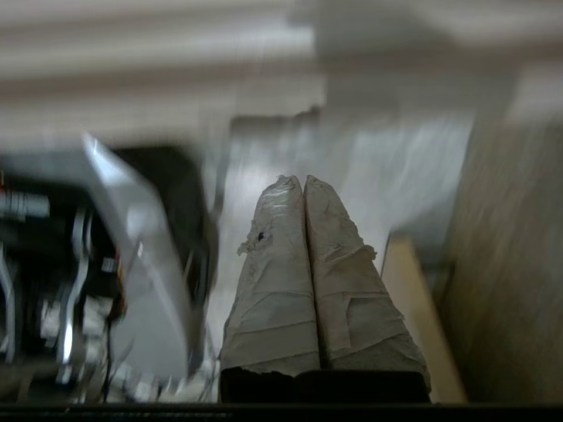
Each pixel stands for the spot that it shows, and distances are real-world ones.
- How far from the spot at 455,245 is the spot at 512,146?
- 27.5 centimeters.
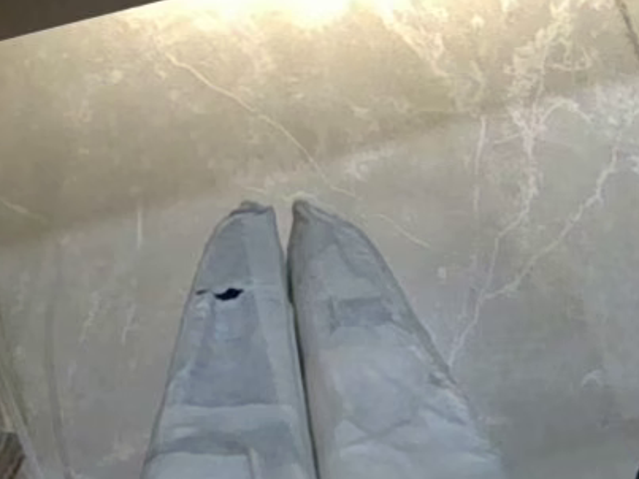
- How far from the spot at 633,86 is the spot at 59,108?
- 46.9 centimeters.
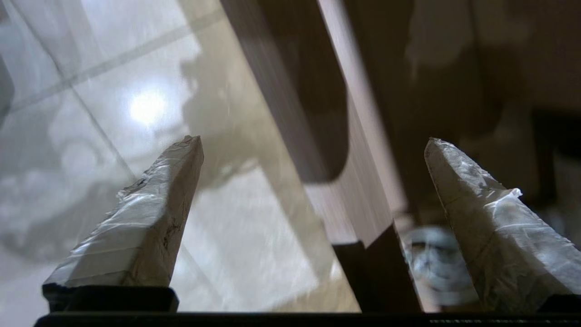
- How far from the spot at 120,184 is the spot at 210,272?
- 25.1 centimeters.
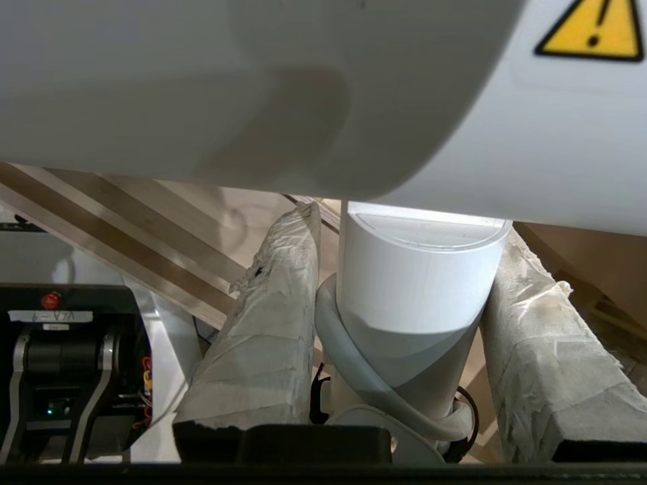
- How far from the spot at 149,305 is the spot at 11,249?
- 22.5 centimeters.
